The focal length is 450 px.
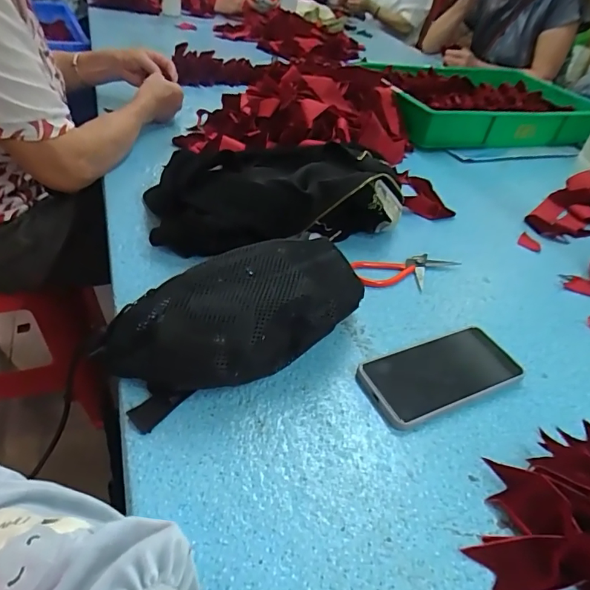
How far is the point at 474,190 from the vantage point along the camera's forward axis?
800mm

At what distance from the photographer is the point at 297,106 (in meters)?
0.754

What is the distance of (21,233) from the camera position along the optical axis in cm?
72.9

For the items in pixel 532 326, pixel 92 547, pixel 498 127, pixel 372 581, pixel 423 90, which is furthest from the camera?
pixel 423 90

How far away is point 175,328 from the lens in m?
0.379

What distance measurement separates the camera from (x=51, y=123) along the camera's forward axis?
0.582 metres

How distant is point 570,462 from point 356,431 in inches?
6.83

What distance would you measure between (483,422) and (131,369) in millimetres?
324

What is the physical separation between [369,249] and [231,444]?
0.347 meters

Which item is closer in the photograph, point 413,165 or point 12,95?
point 12,95

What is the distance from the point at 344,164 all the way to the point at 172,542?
49.0cm

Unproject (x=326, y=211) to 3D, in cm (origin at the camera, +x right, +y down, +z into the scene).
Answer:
(4.0, -10.6, 56.8)

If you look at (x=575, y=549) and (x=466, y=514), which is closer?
(x=575, y=549)

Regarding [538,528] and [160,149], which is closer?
[538,528]

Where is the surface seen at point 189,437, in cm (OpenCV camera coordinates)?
(-8.8, 11.9, 37.3)

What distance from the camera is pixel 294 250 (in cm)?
46.8

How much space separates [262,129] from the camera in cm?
74.2

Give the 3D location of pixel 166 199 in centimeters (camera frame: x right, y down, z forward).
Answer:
(-16.0, -11.9, 55.7)

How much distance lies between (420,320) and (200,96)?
774 mm

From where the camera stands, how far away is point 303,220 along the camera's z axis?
55.7 cm

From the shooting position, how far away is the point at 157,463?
1.156ft

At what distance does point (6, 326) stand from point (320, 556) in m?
1.295

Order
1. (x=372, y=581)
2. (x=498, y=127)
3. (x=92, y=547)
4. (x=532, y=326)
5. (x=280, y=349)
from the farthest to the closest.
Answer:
(x=498, y=127) → (x=532, y=326) → (x=280, y=349) → (x=372, y=581) → (x=92, y=547)
